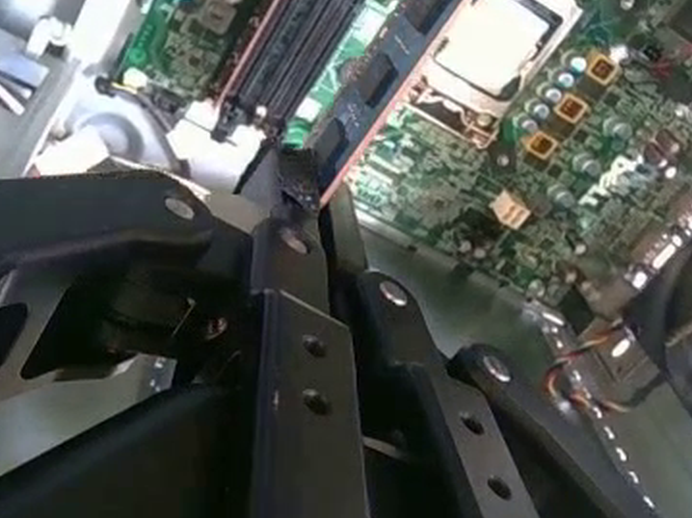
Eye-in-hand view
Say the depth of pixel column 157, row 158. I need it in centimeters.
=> 31.7
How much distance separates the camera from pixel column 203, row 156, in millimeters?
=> 317
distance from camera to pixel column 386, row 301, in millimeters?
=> 126
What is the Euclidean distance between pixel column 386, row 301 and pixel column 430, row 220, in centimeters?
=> 21.7
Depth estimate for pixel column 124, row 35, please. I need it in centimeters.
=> 28.5
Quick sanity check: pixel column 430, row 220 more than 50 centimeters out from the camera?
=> No
